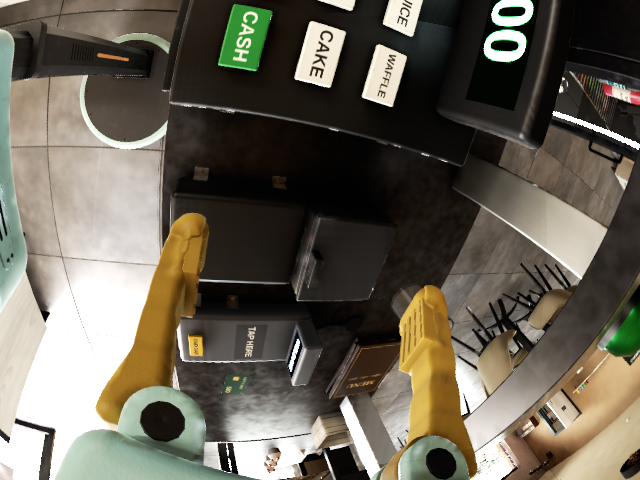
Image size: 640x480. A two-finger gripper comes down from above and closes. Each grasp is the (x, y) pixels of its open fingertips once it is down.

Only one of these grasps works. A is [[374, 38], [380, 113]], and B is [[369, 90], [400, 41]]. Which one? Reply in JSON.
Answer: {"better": "A", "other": "finger_hits_object"}

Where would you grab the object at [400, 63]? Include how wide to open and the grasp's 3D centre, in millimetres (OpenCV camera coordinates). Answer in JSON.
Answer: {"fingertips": [[355, 65], [406, 85]], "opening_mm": 54, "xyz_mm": [55, -143, 220]}

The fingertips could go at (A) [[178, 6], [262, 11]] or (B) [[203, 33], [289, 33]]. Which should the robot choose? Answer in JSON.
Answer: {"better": "B", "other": "finger_hits_object"}

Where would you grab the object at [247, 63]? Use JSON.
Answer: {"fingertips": [[211, 33], [277, 44]]}

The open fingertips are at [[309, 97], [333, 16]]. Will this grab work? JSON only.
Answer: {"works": true}

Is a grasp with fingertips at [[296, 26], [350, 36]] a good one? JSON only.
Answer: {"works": true}

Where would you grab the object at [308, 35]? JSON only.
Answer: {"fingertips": [[286, 46], [347, 63]]}

